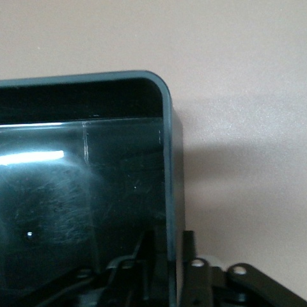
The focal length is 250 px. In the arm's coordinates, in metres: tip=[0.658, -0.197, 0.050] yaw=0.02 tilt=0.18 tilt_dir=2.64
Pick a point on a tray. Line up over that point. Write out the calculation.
Tray: at (74, 191)
Going straight down, the gripper lands at: (168, 244)
Error right in the picture ≈ -0.087 m
Error up in the picture ≈ 0.028 m
Picture right, in the arm's axes = (cos(yaw), sin(yaw)) = (cos(0.02), sin(0.02)) = (1.000, 0.020)
Picture up, in the arm's axes = (-sin(yaw), cos(yaw)) = (-0.020, 1.000)
Move = error right × picture right + error up × picture up = -0.087 × (1.000, 0.020) + 0.028 × (-0.020, 1.000) = (-0.088, 0.026) m
New position = tip + move = (0.658, -0.197) + (-0.088, 0.026) = (0.570, -0.171) m
Length of the move = √((-0.088)² + 0.026²) = 0.092 m
Lined up already (within 0.02 m)? 0.092 ≥ 0.02, so no
